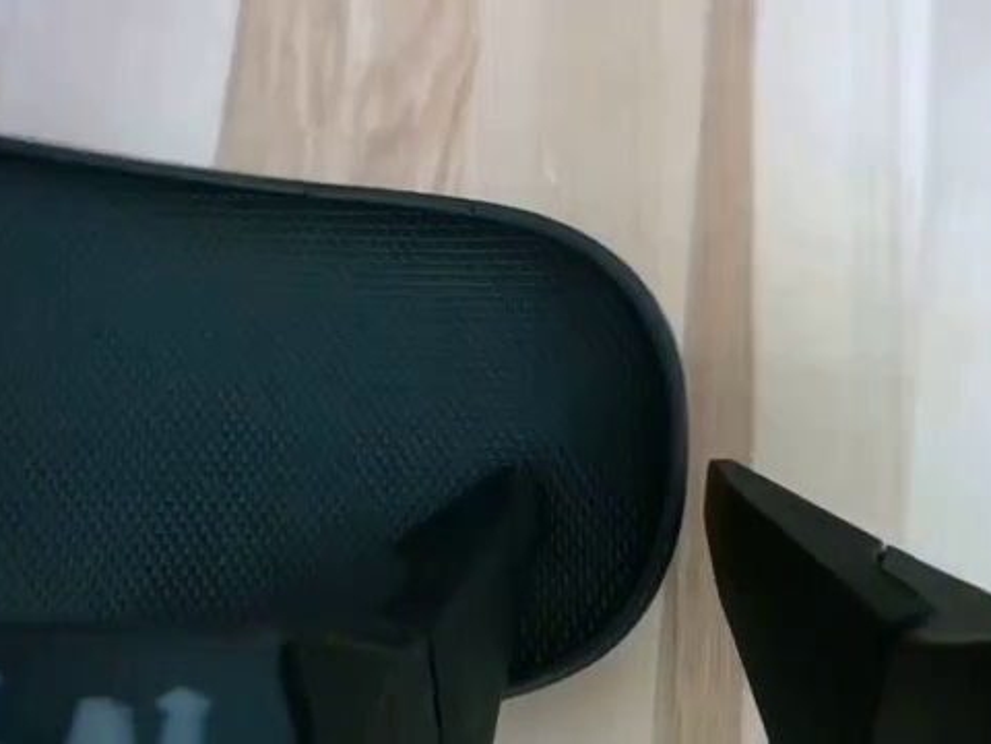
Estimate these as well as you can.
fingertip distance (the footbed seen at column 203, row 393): 0.07 meters.
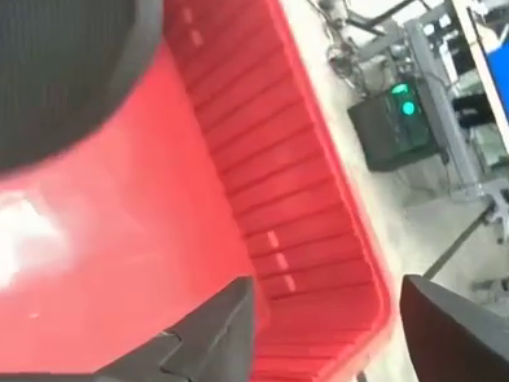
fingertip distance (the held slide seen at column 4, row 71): 0.09 meters.
